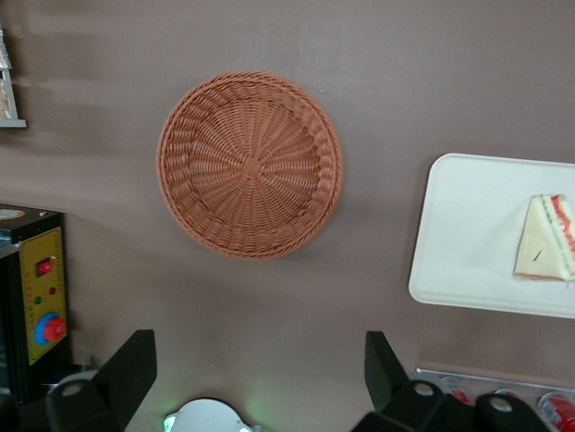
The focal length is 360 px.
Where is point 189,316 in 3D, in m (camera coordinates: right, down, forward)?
(-0.190, 0.197, 0.696)

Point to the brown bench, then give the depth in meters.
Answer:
[408, 78], 0.557 meters

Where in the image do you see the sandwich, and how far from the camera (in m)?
(548, 253), 0.601 m

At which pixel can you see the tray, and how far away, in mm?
[472,235], 607 mm

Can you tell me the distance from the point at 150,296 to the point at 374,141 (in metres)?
0.506

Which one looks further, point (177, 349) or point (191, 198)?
point (177, 349)

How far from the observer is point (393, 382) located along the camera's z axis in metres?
0.111

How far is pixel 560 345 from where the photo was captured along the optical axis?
644 millimetres

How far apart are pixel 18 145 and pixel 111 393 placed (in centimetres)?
69.8

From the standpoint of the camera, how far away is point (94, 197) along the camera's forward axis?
65.1 centimetres

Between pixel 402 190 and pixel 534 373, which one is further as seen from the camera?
pixel 534 373

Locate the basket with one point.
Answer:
[249, 163]

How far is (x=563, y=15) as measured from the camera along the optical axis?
51.9cm

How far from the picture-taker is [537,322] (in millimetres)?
637

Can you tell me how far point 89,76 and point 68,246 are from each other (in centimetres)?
31.3

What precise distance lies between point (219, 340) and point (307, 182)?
361mm

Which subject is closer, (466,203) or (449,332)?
(466,203)

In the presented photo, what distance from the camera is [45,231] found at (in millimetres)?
619

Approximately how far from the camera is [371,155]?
59.1 cm

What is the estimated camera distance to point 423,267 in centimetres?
62.8

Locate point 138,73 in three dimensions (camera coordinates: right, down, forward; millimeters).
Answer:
(-245, -233, 590)
